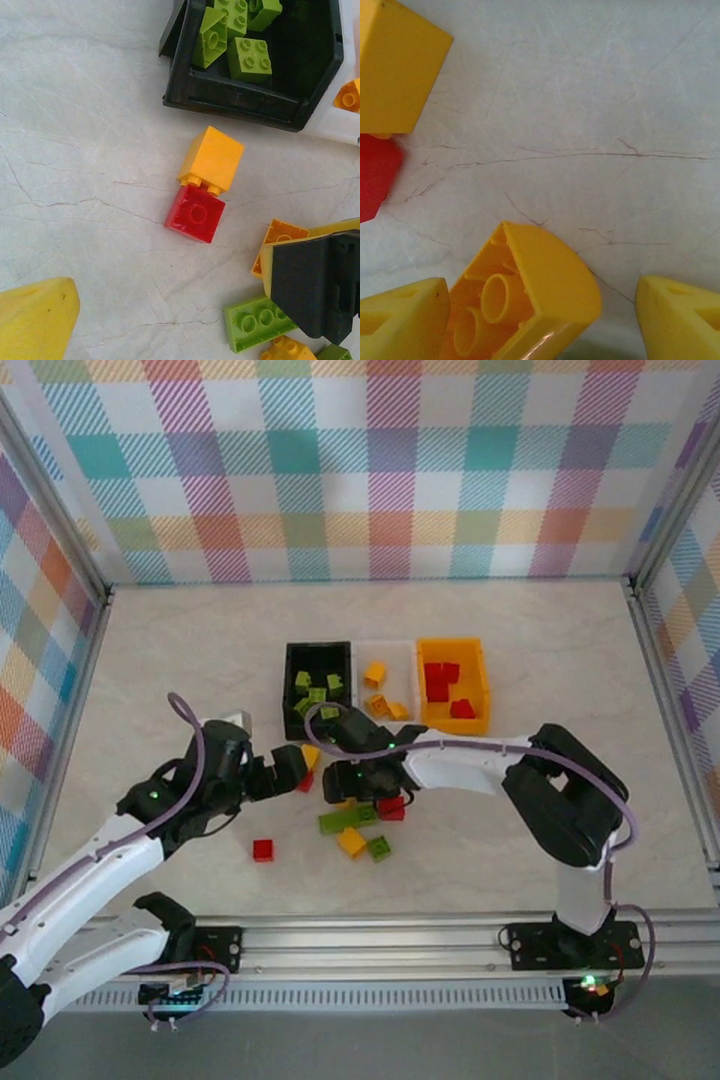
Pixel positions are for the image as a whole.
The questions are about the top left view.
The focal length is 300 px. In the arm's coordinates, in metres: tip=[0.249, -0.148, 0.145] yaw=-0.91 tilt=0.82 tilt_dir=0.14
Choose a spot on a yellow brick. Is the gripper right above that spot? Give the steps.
Yellow brick: pixel (213, 156)
Going straight down, the gripper lands at: (136, 269)
Error right in the picture ≈ 0.041 m
Error up in the picture ≈ 0.077 m
Picture right, in the arm's axes = (cos(yaw), sin(yaw)) = (cos(-0.91), sin(-0.91)) = (0.614, -0.790)
Picture up, in the arm's axes = (-sin(yaw), cos(yaw)) = (0.790, 0.614)
Move = error right × picture right + error up × picture up = 0.041 × (0.614, -0.790) + 0.077 × (0.790, 0.614) = (0.086, 0.015) m
New position = tip + move = (0.249, -0.148) + (0.086, 0.015) = (0.335, -0.133) m
Distance to move = √(0.086² + 0.015²) = 0.087 m
Lined up (within 0.02 m)? 0.087 ≥ 0.02, so no
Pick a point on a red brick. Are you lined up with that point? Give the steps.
Red brick: pixel (195, 214)
Going straight down, the gripper lands at: (136, 269)
Error right in the picture ≈ 0.033 m
Error up in the picture ≈ 0.038 m
Picture right, in the arm's axes = (cos(yaw), sin(yaw)) = (cos(-0.91), sin(-0.91)) = (0.614, -0.790)
Picture up, in the arm's axes = (-sin(yaw), cos(yaw)) = (0.790, 0.614)
Move = error right × picture right + error up × picture up = 0.033 × (0.614, -0.790) + 0.038 × (0.790, 0.614) = (0.050, -0.003) m
New position = tip + move = (0.249, -0.148) + (0.050, -0.003) = (0.299, -0.151) m
Distance to move = √(0.050² + (-0.003)²) = 0.050 m
Lined up (within 0.02 m)? 0.050 ≥ 0.02, so no
